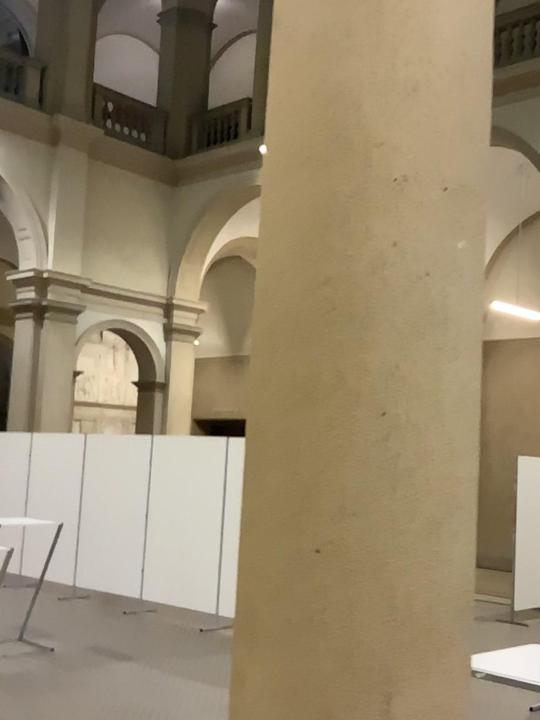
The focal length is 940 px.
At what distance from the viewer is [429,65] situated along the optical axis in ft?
6.53

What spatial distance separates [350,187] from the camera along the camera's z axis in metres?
1.95

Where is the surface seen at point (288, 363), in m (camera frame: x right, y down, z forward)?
(0.04, 0.01, 1.95)

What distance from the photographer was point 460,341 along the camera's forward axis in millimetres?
1993

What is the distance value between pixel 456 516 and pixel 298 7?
1.17m

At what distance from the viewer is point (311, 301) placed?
1.95 m

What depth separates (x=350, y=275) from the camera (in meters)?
1.93

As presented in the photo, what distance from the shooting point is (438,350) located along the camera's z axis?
1950mm

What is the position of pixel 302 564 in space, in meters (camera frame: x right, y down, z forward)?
(0.07, 0.42, 1.89)

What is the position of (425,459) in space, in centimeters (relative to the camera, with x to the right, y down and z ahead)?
(32, 20, 191)

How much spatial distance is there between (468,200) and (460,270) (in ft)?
0.53

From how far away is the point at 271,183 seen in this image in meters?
2.09

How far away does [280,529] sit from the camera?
1925mm

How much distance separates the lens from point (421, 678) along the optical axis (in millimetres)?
1860
